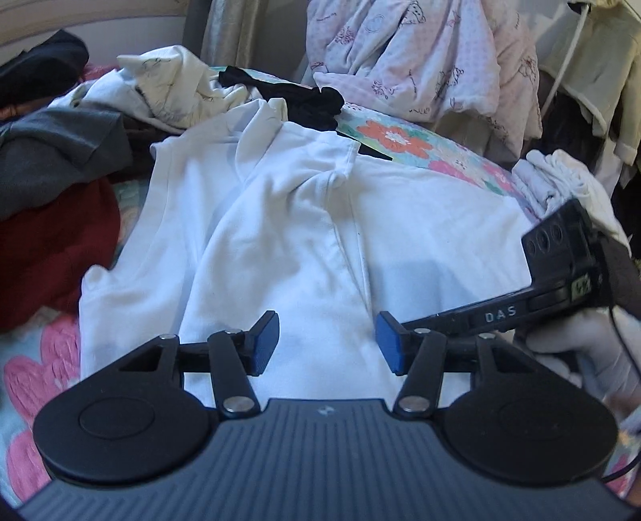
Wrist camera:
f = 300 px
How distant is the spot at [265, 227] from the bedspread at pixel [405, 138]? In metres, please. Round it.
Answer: 0.51 metres
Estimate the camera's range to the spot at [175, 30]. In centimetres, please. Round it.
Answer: 84 centimetres
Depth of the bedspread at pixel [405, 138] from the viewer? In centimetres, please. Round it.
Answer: 65 centimetres
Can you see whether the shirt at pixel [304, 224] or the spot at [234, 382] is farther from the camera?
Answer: the shirt at pixel [304, 224]
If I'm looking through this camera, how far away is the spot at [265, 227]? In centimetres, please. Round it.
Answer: 26 centimetres
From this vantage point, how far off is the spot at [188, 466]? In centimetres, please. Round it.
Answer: 4 centimetres
